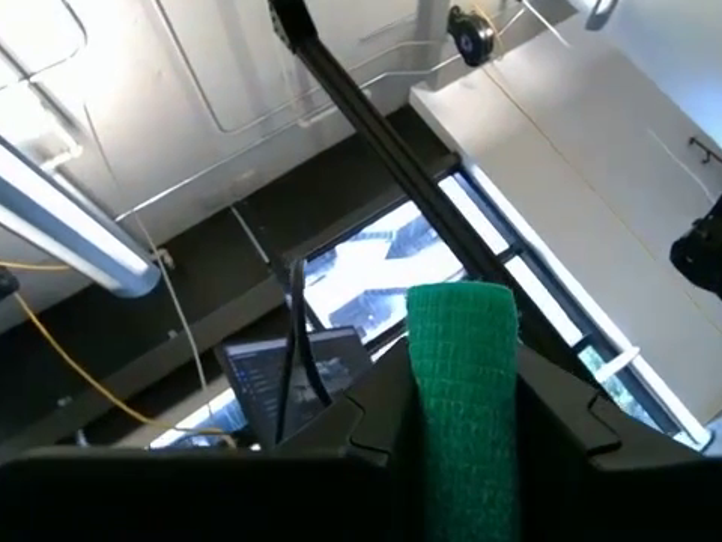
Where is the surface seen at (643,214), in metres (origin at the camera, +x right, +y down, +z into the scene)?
(2.004, -0.402, 3.309)

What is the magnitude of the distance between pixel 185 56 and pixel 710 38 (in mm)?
2872

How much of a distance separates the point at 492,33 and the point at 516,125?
693 mm

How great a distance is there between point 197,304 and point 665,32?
3489 millimetres

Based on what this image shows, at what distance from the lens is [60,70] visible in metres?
2.255

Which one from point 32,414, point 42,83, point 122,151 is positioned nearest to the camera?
point 42,83

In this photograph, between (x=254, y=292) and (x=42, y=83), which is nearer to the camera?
(x=42, y=83)

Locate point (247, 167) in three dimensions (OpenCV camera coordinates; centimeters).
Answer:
(-78.2, -71.5, 344.5)

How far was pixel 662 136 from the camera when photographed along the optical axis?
3425 mm

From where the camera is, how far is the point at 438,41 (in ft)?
11.340

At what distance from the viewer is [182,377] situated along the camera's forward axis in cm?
343.2

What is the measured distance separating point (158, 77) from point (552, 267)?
2683 millimetres

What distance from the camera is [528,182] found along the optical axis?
3.450 metres

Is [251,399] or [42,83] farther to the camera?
[42,83]

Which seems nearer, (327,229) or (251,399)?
(251,399)

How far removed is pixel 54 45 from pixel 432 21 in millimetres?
2221

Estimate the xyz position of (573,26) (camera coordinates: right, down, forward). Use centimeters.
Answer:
(167.3, -192.2, 370.3)

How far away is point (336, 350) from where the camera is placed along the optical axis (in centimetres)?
139.1

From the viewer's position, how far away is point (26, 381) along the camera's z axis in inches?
131.44

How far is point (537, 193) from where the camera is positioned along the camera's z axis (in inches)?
134.81

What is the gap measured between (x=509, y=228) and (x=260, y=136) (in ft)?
6.205

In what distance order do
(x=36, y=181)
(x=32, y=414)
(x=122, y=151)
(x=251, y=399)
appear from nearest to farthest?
(x=251, y=399)
(x=36, y=181)
(x=122, y=151)
(x=32, y=414)

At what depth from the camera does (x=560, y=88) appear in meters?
3.594
